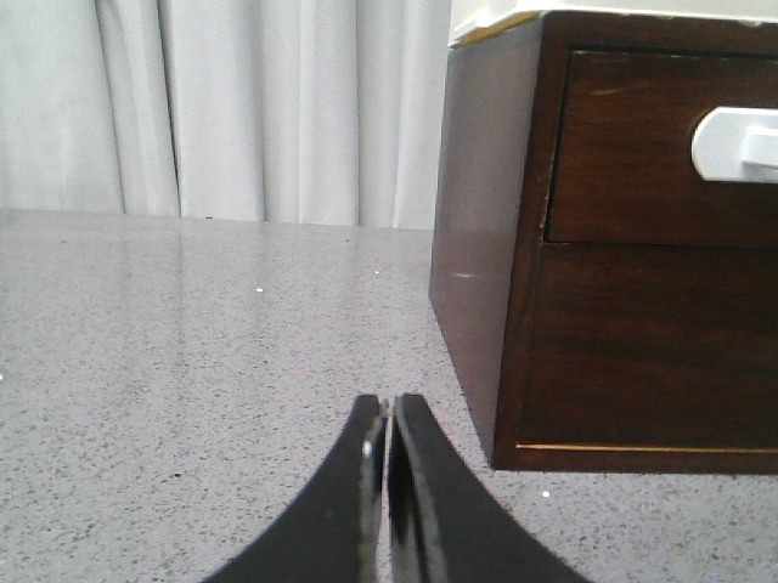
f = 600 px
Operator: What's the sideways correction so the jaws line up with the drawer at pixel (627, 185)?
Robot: right 104 mm
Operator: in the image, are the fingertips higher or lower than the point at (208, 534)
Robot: higher
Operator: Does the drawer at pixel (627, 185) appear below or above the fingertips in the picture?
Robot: above
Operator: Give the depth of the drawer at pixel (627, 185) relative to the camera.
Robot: around 258 mm
